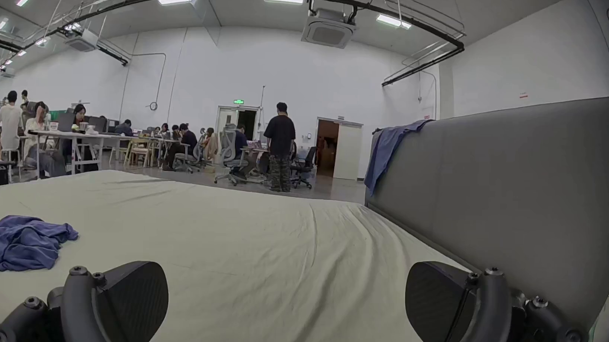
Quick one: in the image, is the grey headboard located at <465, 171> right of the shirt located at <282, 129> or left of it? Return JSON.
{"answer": "right"}

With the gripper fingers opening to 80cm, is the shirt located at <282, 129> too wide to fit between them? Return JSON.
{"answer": false}

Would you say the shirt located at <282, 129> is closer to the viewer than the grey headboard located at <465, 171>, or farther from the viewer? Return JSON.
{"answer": "farther"}

